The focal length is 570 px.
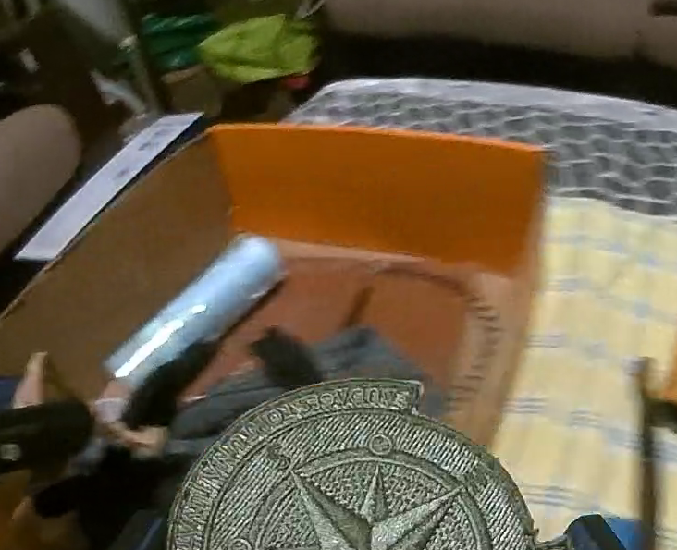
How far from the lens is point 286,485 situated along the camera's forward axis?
3.88 inches

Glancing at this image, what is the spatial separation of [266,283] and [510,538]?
27.4 centimetres

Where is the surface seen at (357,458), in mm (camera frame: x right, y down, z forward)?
(3, 33, 100)

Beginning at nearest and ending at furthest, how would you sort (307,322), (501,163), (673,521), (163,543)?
(163,543)
(673,521)
(501,163)
(307,322)

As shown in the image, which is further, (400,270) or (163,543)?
(400,270)

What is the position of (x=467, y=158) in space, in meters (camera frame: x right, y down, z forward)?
(0.071, -0.067, 0.311)

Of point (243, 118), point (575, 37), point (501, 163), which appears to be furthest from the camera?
point (243, 118)

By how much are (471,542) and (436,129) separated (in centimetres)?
47.1

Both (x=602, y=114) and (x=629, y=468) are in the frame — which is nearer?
(x=629, y=468)

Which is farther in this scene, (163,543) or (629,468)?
(629,468)

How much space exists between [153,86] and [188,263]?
104.3 cm

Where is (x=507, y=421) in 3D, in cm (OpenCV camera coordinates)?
(8.5, 7.3, 27.1)

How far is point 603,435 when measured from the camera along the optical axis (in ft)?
0.83

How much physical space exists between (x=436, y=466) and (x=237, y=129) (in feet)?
1.07

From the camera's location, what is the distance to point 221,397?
0.909ft

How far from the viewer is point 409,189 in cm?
34.4

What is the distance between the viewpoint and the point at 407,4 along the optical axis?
1.00 m

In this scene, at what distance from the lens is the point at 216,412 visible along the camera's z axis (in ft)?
0.89

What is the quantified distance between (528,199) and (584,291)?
0.07 metres

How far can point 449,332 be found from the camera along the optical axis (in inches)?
12.49

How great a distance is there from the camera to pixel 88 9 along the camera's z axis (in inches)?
57.35

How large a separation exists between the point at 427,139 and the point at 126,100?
105.8 centimetres

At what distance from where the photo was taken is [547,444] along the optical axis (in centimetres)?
25.6
